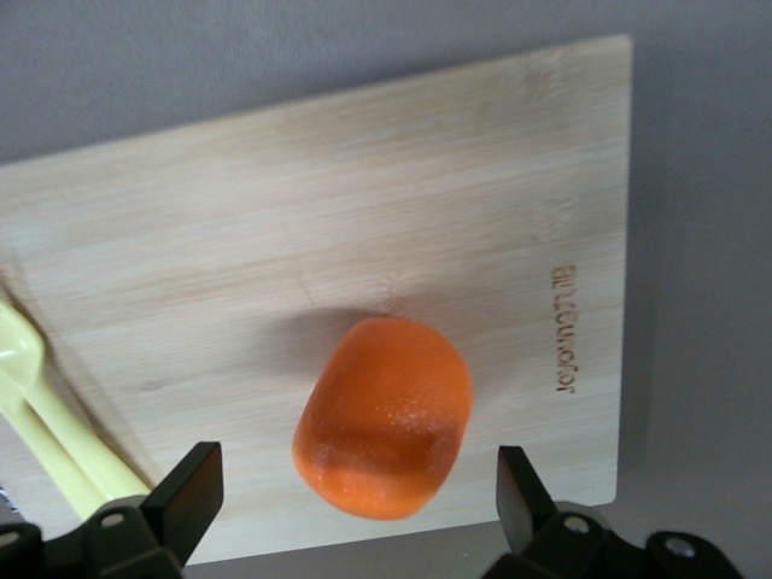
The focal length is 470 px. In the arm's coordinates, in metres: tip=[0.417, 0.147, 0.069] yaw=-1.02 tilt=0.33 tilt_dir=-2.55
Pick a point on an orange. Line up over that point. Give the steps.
Orange: pixel (384, 419)
Going straight down, the gripper lands at: (360, 471)
Error right in the image: about 0.009 m
Error up in the image: about 0.023 m
Image right, in the arm's axes = (cos(yaw), sin(yaw)) = (cos(-1.02), sin(-1.02)) = (0.523, -0.852)
Image up, in the arm's axes = (-sin(yaw), cos(yaw)) = (0.852, 0.523)
Move = error right * image right + error up * image up = 0.009 * (0.523, -0.852) + 0.023 * (0.852, 0.523) = (0.024, 0.004) m
Target = tip + move = (0.417, 0.147) + (0.024, 0.004) = (0.441, 0.151) m
Length of the move = sqrt(0.024^2 + 0.004^2) = 0.024 m
Lined up before the move (within 0.02 m)? 0.024 >= 0.02, so no
